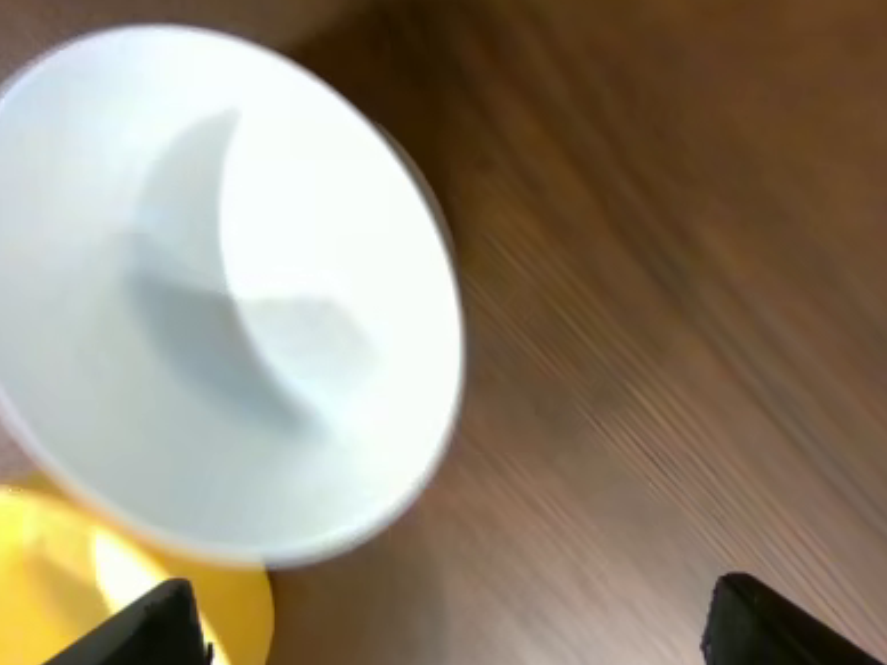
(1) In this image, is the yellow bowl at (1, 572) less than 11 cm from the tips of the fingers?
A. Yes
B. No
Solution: B
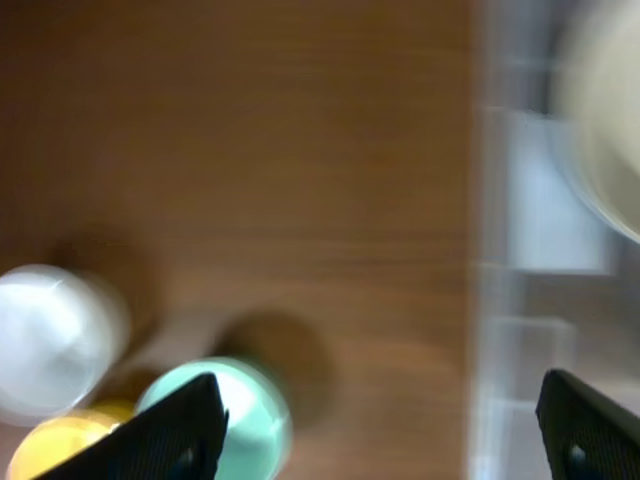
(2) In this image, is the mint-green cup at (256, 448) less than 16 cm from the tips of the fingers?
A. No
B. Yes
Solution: A
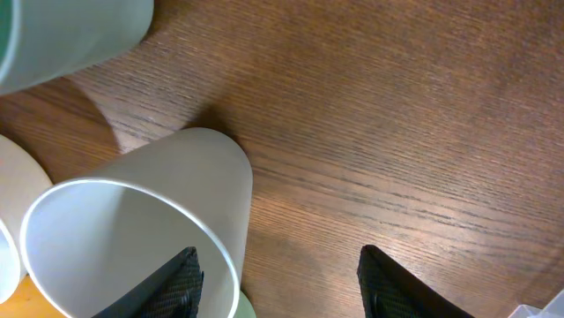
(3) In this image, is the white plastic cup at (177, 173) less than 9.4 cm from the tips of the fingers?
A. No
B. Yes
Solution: B
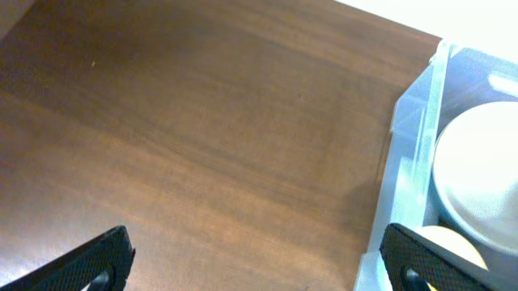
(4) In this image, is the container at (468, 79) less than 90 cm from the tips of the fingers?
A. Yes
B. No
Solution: A
